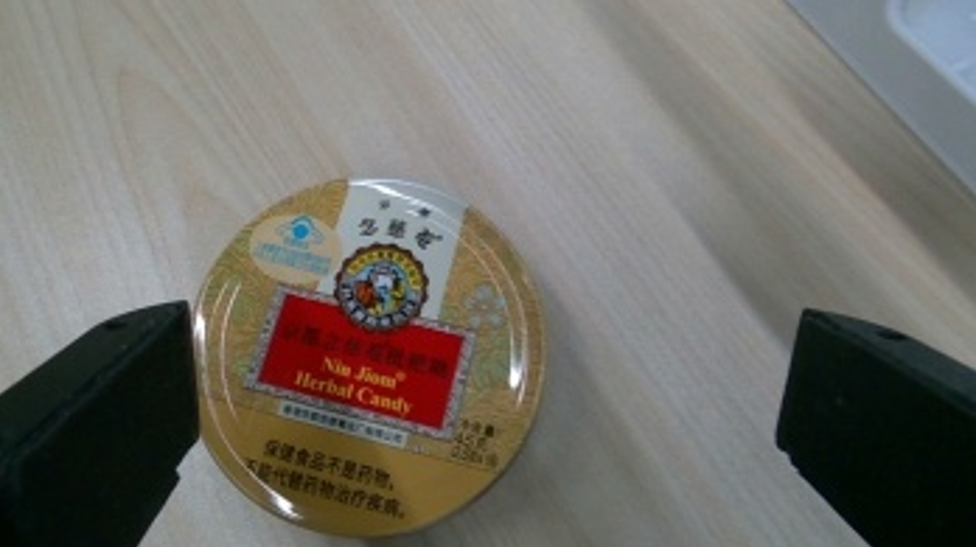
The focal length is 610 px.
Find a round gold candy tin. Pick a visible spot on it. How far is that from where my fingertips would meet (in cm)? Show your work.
Where the fingertips would meet: at (473, 313), depth ≈ 11.2 cm
Round gold candy tin: at (371, 346), depth ≈ 11.6 cm
Ahead = object depth - fingertip depth = 11.6 - 11.2 = 0.4 cm
Right of the fingertips ≈ -1.9 cm
Down from the fingertips ≈ 0.7 cm
Total distance = sqrt(ahead^2 + right^2 + down^2) = sqrt(0.4^2 + (-1.9)^2 + 0.7^2) = 2.1 cm
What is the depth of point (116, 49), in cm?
16.6
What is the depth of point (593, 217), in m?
0.147
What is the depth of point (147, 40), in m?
0.167
